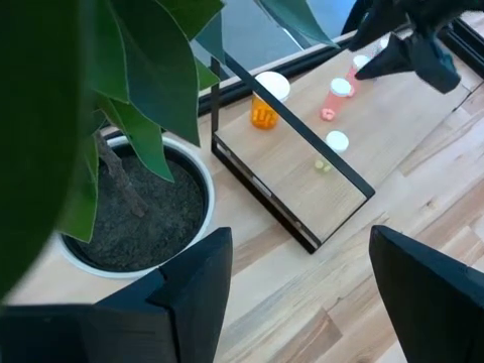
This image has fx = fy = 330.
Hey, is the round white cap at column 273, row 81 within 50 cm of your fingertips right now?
yes
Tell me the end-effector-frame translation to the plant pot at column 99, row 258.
15.4 cm to the left; 9.5 cm down; 13.6 cm forward
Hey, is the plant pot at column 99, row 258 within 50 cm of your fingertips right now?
yes
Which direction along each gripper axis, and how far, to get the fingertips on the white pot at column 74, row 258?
16.2 cm to the left; 8.2 cm down; 11.7 cm forward
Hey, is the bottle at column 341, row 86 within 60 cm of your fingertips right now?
yes
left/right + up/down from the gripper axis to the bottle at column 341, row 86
7.9 cm to the right; 3.1 cm up
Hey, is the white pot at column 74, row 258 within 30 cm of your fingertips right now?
yes
